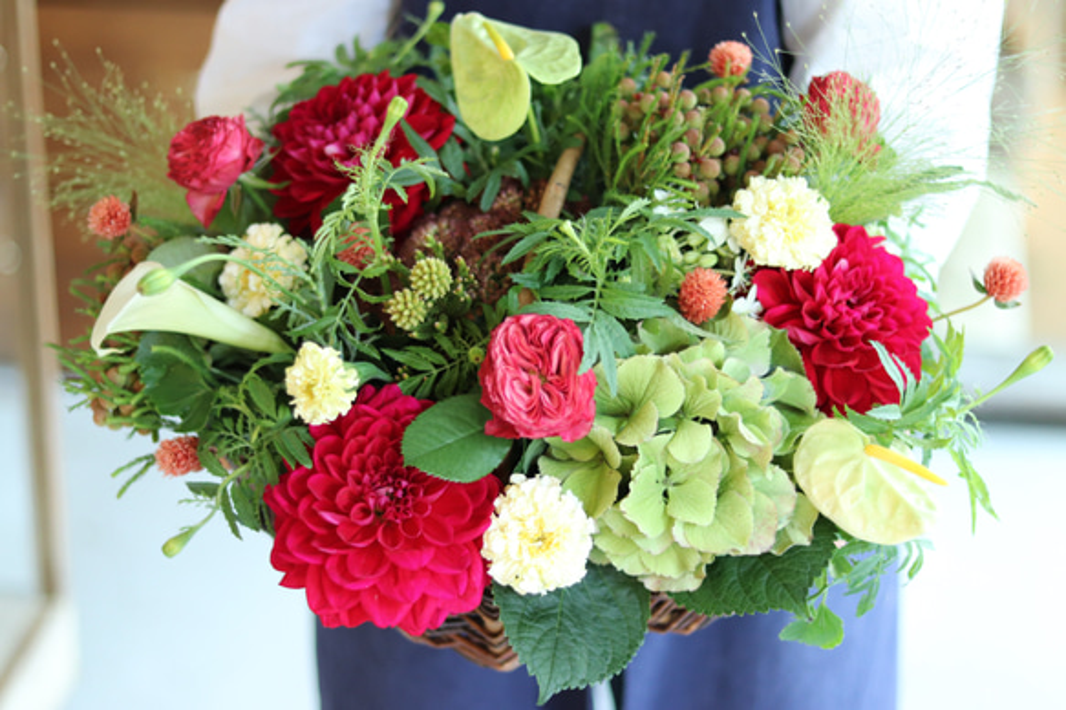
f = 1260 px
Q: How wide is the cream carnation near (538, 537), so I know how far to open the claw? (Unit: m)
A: 0.062
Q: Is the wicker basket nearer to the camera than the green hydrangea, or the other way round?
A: green hydrangea
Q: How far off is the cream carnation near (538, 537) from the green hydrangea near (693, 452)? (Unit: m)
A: 0.095
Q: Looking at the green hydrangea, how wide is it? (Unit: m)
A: 0.153
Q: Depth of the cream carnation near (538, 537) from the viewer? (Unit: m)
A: 0.656
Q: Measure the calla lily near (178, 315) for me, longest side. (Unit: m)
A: 0.103
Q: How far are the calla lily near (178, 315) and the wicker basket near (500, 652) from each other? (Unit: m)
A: 0.288
